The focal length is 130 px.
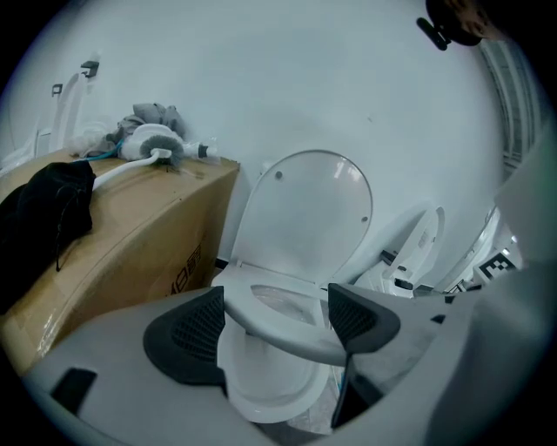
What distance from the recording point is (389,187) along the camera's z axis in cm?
51.2

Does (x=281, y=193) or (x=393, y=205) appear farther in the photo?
(x=393, y=205)

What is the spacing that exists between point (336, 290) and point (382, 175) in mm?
657

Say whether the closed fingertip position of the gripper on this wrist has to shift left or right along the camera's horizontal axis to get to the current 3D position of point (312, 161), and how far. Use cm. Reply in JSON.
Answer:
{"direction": "right", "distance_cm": 7.4}

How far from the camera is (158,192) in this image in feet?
0.576

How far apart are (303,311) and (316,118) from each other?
0.671 metres

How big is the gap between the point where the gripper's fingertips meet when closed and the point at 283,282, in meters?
0.333

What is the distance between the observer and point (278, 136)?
17.09 inches

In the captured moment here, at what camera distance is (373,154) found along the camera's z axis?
445mm

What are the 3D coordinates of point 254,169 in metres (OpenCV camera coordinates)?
(-0.090, -0.211, 0.500)

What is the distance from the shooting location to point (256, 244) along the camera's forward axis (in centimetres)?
37.2

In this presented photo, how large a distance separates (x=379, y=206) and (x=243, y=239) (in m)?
0.655

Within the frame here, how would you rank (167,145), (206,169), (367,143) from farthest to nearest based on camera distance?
(367,143)
(206,169)
(167,145)

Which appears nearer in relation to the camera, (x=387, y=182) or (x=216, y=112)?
(x=216, y=112)

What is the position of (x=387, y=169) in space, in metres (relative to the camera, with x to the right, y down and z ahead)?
(0.501, -0.240, 0.469)

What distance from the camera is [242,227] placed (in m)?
0.342

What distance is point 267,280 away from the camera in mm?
394

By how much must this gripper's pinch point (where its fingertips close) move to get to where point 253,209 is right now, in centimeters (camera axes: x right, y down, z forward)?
(-6.6, -8.5, 21.1)

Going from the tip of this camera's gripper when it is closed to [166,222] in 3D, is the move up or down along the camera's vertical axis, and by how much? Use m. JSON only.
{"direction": "up", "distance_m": 0.053}

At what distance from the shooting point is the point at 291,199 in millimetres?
316

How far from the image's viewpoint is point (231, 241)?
68.6 cm

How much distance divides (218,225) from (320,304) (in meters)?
0.490

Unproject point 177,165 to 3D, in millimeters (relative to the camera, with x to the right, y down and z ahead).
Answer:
(-268, -153, 291)

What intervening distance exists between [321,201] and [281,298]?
1.021 feet

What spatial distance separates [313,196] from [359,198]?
0.132 metres

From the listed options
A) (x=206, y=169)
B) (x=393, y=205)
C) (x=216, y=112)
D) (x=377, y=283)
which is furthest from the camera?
(x=377, y=283)

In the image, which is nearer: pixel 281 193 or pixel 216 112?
pixel 281 193
